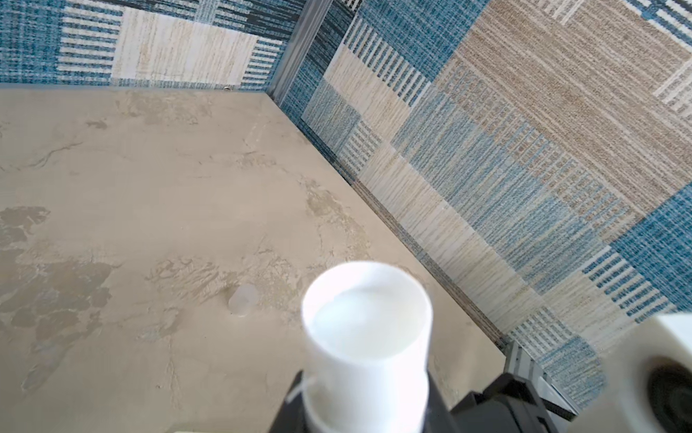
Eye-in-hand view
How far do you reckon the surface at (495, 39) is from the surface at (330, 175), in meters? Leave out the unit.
0.38
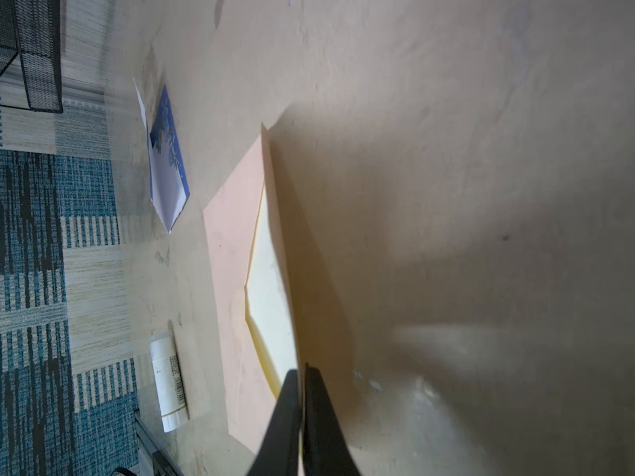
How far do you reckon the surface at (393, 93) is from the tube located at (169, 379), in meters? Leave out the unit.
0.34
